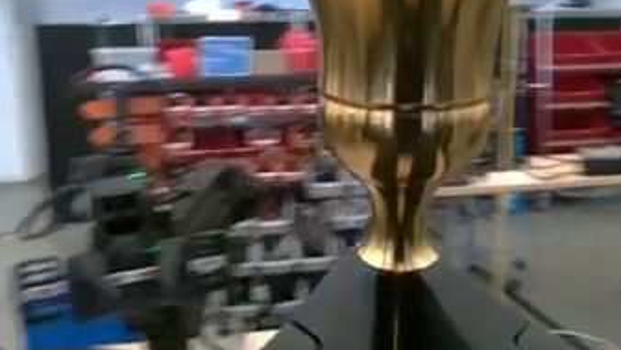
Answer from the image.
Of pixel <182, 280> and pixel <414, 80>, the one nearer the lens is pixel <414, 80>.
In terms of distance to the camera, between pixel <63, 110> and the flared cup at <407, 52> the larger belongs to pixel <63, 110>.
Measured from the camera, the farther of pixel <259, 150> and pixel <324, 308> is pixel <259, 150>.
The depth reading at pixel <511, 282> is 133in.
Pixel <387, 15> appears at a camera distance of 3in.
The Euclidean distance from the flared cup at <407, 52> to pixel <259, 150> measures 93in.
